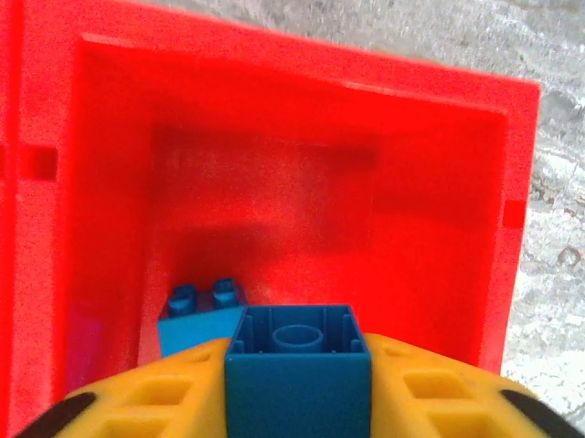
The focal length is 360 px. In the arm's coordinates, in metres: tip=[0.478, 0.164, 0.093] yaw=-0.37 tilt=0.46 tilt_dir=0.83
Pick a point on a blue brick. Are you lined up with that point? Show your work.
Blue brick: at (299, 365)
Spot straight below the gripper: (297, 354)
Error right in the picture ~ -0.002 m
Error up in the picture ~ 0.003 m
Picture right, in the arm's axes = (cos(yaw), sin(yaw)) = (cos(-0.37), sin(-0.37)) = (0.932, -0.362)
Picture up, in the arm's axes = (-sin(yaw), cos(yaw)) = (0.362, 0.932)
Move = error right * picture right + error up * picture up = -0.002 * (0.932, -0.362) + 0.003 * (0.362, 0.932) = (-0.001, 0.004) m
Target = tip + move = (0.478, 0.164) + (-0.001, 0.004) = (0.477, 0.168) m
Distance to move = sqrt((-0.001)**2 + 0.004**2) = 0.004 m
Lined up (within 0.02 m)? 0.004 < 0.02, so yes
